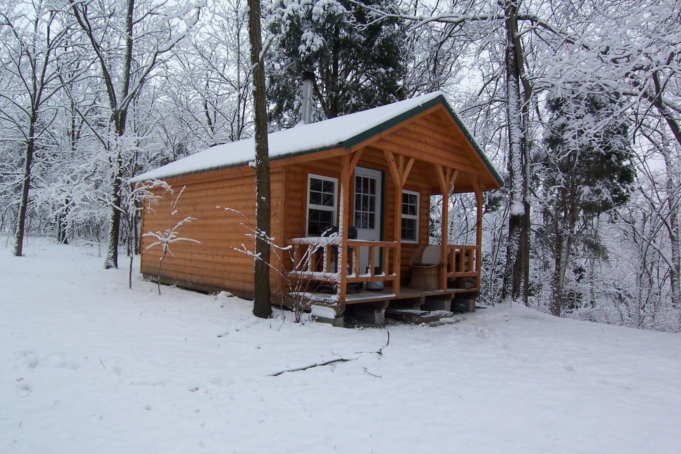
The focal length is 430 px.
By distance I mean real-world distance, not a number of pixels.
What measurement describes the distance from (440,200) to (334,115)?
212 inches

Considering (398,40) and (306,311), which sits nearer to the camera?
(306,311)

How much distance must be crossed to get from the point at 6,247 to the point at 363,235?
17.1 metres

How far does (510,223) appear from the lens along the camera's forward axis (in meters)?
10.3

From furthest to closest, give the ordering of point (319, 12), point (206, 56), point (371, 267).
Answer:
point (206, 56), point (319, 12), point (371, 267)

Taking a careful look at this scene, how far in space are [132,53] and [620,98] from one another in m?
14.8

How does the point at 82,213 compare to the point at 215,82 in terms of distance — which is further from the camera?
the point at 215,82

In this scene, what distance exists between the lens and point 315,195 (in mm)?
8031

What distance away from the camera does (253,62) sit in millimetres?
6816

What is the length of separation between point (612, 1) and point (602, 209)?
7.92m

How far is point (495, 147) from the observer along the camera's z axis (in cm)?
1440

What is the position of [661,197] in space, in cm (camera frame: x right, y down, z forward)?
(1071, -98, 1442)

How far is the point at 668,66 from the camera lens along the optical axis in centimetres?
682

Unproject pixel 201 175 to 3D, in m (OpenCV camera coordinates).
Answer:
(-3.03, -1.12, 9.38)

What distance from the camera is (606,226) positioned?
1738cm

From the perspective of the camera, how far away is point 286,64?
16297mm

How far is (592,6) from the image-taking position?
8.52 metres

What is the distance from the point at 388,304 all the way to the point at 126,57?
39.0 feet

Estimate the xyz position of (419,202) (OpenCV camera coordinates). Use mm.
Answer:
(1894, -597, 10336)

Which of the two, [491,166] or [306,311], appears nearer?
[306,311]

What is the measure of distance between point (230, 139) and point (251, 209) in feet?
41.0

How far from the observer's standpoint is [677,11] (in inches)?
278

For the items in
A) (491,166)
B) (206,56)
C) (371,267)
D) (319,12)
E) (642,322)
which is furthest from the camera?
(206,56)
